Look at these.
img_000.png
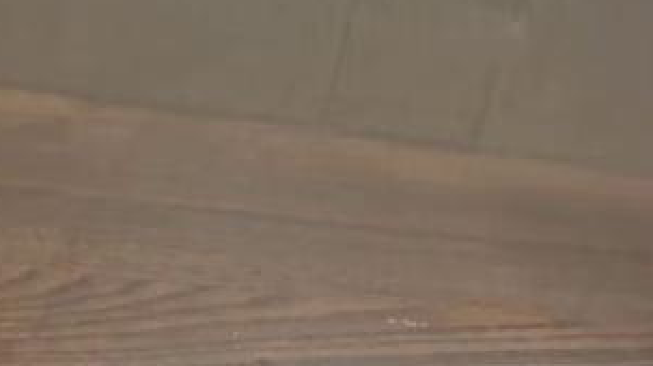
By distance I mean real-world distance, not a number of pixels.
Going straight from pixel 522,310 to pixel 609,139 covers 0.32m.
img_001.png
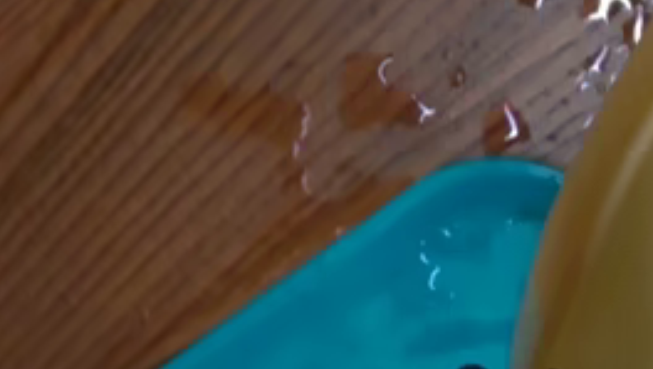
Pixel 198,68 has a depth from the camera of 0.29m.
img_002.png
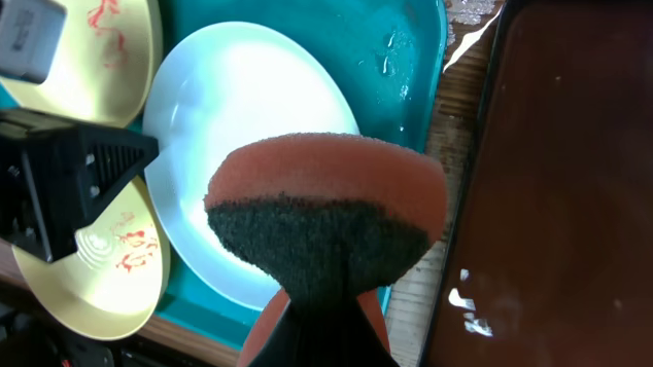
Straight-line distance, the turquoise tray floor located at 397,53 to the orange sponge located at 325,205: 0.16m.
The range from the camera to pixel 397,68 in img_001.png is 0.26m.
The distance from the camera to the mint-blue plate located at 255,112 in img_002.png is 0.23m.
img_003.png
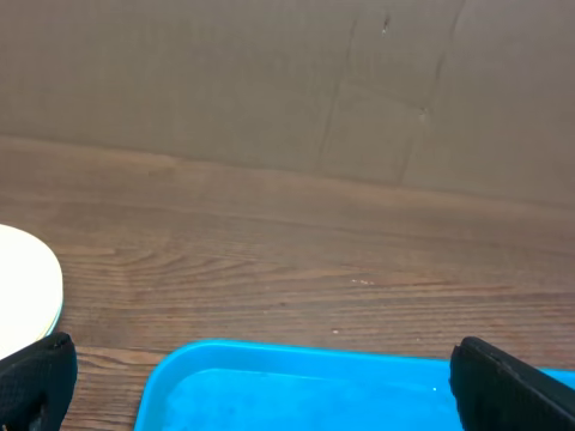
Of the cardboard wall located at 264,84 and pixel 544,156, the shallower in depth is the cardboard wall located at 264,84.
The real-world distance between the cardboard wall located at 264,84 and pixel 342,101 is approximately 0.12m.
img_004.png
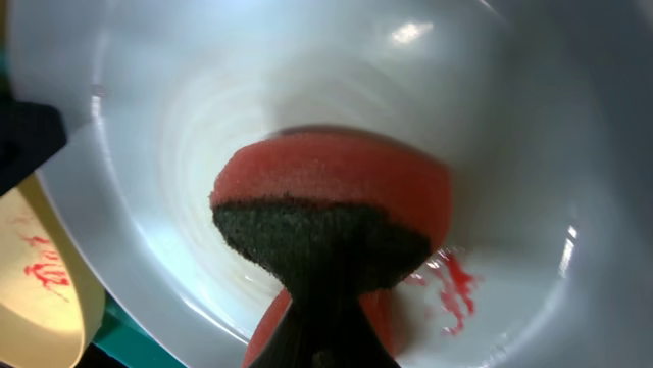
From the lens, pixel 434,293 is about 0.10m away.
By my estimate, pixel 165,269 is 0.15m from the camera.
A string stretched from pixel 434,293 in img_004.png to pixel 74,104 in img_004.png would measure 0.14m.
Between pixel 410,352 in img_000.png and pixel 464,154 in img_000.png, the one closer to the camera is pixel 410,352 in img_000.png.
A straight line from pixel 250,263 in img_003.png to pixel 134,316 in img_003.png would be 0.13m long.
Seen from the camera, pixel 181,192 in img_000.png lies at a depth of 0.49m.
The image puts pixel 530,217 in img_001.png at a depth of 0.24m.
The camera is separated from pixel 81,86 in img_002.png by 0.27m.
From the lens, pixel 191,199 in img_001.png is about 0.30m away.
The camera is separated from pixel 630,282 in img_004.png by 0.08m.
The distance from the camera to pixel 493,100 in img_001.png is 0.25m.
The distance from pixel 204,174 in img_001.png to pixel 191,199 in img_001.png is 0.01m.
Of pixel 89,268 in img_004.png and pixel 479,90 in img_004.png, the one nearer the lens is pixel 479,90 in img_004.png.
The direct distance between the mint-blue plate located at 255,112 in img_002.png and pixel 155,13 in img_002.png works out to 0.10m.
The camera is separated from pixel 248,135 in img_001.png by 0.29m.
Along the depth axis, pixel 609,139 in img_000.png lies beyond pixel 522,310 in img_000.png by 0.26m.
